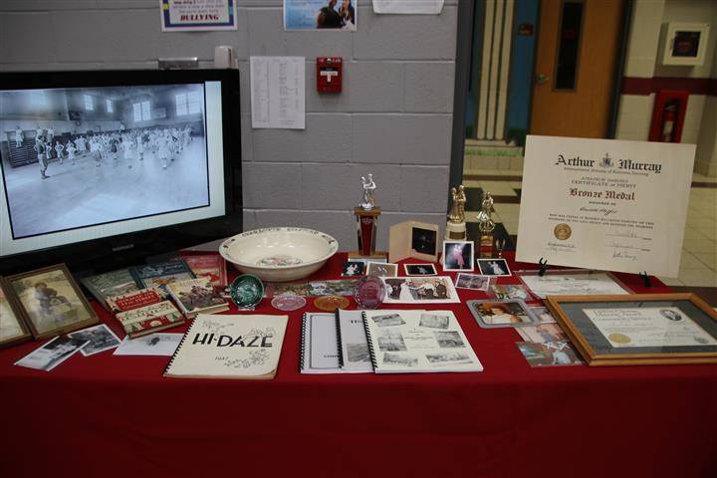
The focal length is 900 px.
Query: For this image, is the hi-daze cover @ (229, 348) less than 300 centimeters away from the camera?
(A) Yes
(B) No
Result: A
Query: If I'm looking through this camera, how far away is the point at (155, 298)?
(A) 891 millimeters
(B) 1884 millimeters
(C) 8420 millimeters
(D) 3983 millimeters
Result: B
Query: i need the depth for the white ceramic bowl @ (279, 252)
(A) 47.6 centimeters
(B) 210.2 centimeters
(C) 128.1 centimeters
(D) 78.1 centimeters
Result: B
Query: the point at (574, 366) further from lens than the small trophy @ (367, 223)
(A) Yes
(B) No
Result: B
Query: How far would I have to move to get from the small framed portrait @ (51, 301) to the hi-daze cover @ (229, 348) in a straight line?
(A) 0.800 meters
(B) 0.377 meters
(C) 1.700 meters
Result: B
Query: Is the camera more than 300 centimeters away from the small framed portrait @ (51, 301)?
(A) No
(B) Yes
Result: A
